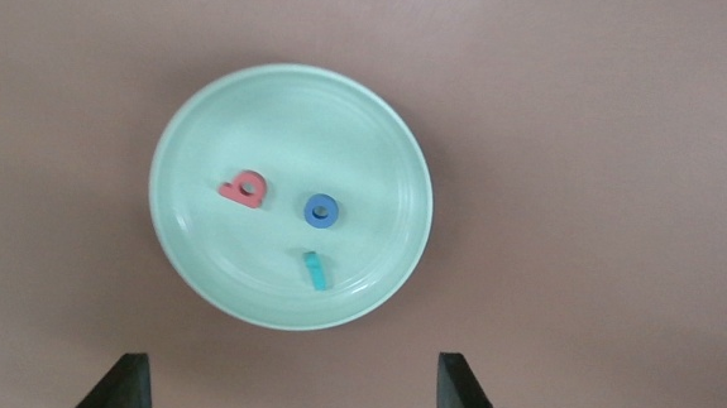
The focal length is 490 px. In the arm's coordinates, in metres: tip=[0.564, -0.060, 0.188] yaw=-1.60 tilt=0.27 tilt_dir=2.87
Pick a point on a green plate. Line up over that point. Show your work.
Green plate: pixel (301, 125)
Spot straight below the gripper: (329, 166)
Gap right in the image ≈ -0.020 m
Gap up in the image ≈ 0.030 m
Image right, in the arm's axes = (cos(yaw), sin(yaw)) = (cos(-1.60), sin(-1.60)) = (-0.029, -1.000)
Image up, in the arm's axes = (-sin(yaw), cos(yaw)) = (1.000, -0.029)
Move = gap right × image right + gap up × image up = -0.020 × (-0.029, -1.000) + 0.030 × (1.000, -0.029) = (0.031, 0.019) m
Target = tip + move = (0.564, -0.060) + (0.031, 0.019) = (0.595, -0.041) m
Length of the move = √(0.031² + 0.019²) = 0.036 m
Lined up before moving (within 0.02 m)? 0.036 ≥ 0.02, so no
